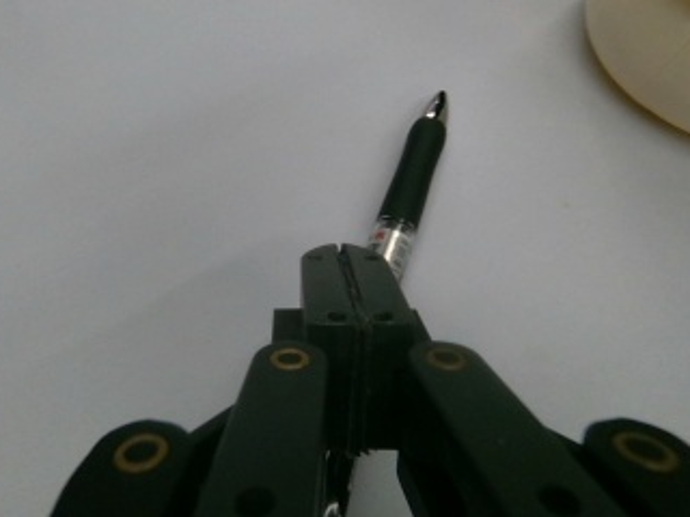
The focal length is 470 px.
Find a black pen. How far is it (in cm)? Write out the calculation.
Pixel: (391, 240)
Edge pixels: (394, 176), (427, 187)
Size in pixels = √((427 − 394)² + (187 − 176)²) = 35 px
Real size ≈ 1.0 cm
Depth = focal length × real size ÷ size in pixels = 470 × 1.0 ÷ 35 = 13.4 cm
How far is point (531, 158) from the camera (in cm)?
14.9
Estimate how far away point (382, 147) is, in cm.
14.9
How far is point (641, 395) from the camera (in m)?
0.118
